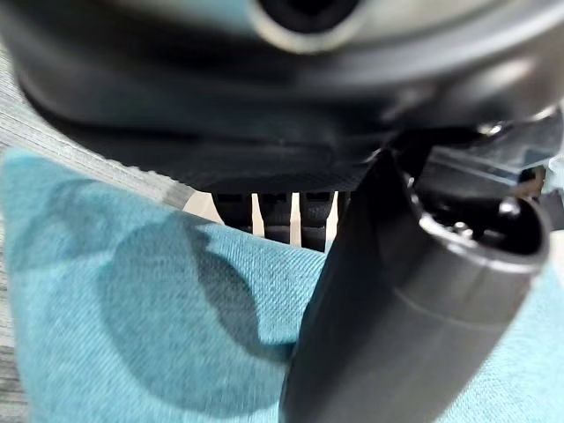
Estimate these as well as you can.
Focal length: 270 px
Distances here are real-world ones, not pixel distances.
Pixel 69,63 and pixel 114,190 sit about 8.2 cm from each other.
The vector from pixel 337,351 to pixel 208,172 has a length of 5.6 cm.
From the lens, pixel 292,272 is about 10.5 cm away.
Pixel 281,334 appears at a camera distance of 9.7 cm.
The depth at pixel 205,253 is 10.7 cm.
